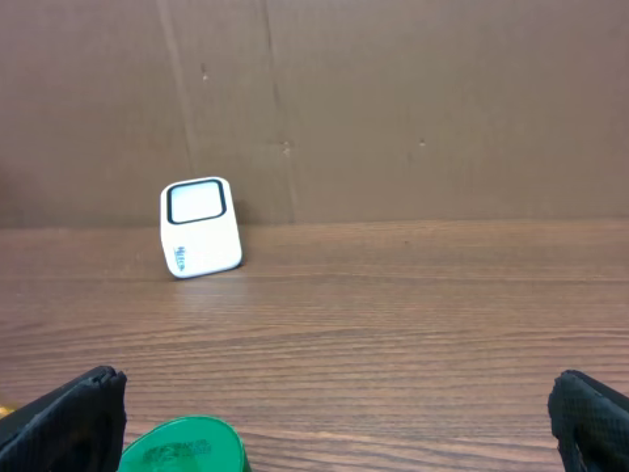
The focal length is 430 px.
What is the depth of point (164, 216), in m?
0.53
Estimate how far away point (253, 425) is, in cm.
31.6
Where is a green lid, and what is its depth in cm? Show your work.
Position in the image: (193, 445)
Edge pixels: (133, 443), (241, 443)
Size in pixels = 241 − 133 = 108 px
Actual size ≈ 5.5 cm
Depth = focal length × actual size / size in pixels = 430 × 5.5 / 108 = 21.9 cm
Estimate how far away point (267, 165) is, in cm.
62.3
